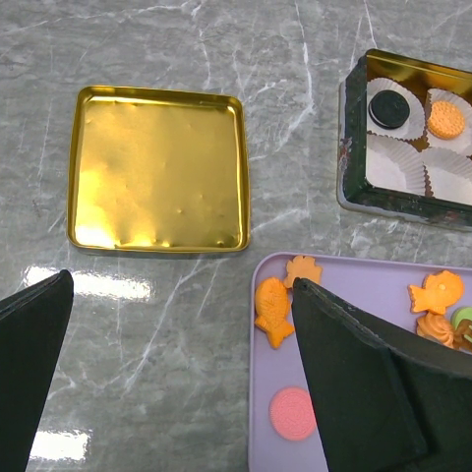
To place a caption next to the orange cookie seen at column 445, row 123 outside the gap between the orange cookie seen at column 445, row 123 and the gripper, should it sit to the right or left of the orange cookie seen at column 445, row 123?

Right

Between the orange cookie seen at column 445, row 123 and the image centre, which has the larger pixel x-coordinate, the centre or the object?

The object

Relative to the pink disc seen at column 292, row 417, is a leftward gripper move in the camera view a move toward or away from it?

Away from

